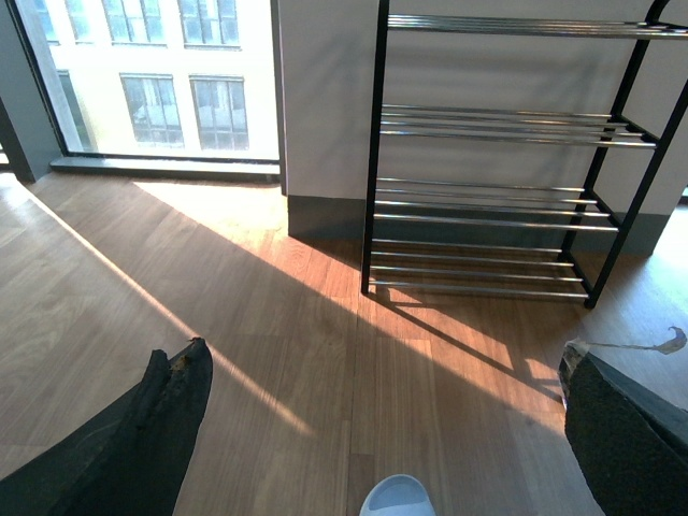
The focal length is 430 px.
camera to point (368, 303) distance pls
A: 0.517 m
B: 0.895 m
Answer: B
Find the distance between point (670, 289) and point (419, 300).
A: 0.917 m
B: 0.563 m
Answer: B
between point (549, 197) and point (239, 477) which is further from camera
A: point (549, 197)
B: point (239, 477)
Answer: A
Estimate how far from the lens point (419, 300) is.
A: 0.904 m
B: 0.484 m
Answer: A
I'm trying to figure out if point (670, 289) or point (443, 384) is closer to the camera. Which?
A: point (670, 289)
B: point (443, 384)
Answer: B
Could you estimate how far point (198, 281) is from the camera?
A: 0.958 m
B: 2.045 m
Answer: A
